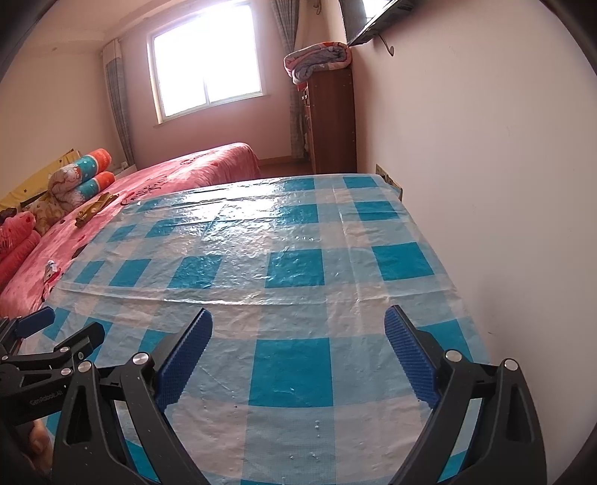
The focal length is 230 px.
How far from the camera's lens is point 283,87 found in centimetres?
210.2

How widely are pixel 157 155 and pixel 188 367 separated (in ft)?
10.651

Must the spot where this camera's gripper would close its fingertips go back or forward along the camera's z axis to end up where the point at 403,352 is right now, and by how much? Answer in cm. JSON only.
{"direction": "back", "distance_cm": 4.3}

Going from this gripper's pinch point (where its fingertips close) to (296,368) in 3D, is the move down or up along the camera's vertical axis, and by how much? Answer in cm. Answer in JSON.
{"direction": "down", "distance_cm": 5.0}

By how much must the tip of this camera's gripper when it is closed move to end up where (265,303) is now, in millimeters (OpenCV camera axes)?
(-33, 13, 70)

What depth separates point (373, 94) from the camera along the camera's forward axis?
93.6 centimetres

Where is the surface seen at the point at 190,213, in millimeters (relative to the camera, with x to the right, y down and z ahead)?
(-191, -59, 363)

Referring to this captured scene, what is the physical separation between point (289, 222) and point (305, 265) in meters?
0.089

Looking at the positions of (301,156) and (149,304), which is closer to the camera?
(149,304)

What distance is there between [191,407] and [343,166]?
5.551 feet

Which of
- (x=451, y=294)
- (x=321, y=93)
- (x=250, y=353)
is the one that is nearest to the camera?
(x=250, y=353)

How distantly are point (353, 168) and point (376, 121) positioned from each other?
61.4cm

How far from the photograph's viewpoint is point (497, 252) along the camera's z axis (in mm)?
352

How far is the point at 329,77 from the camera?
1198mm

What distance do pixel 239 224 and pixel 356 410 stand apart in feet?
0.881

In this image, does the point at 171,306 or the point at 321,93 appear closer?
the point at 171,306

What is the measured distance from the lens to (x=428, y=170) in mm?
612

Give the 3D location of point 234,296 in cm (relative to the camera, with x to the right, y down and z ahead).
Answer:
(-6.3, 4.6, 20.8)

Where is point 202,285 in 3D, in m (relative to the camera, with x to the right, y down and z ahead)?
(-0.103, 0.039, 0.223)

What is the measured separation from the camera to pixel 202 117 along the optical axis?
2.258 m

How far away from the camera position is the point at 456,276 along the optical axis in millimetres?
524

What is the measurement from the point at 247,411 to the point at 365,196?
1.091ft

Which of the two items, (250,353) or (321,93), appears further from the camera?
(321,93)

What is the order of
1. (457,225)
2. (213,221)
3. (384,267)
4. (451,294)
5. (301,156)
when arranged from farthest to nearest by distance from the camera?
(301,156), (457,225), (213,221), (384,267), (451,294)

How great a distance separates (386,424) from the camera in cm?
10.5

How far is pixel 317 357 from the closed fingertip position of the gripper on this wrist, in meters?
0.051

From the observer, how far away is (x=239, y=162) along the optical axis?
1.380 meters
